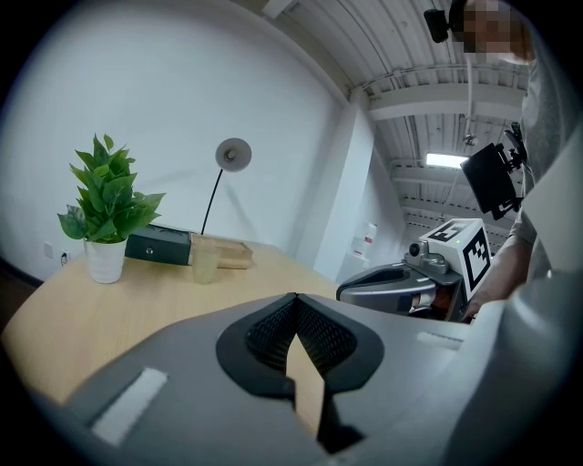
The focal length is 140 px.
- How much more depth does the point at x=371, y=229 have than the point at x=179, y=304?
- Roughly 1.359 m
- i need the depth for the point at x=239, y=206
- Roughly 0.894 m
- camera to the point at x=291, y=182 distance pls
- Roughly 1.104 m
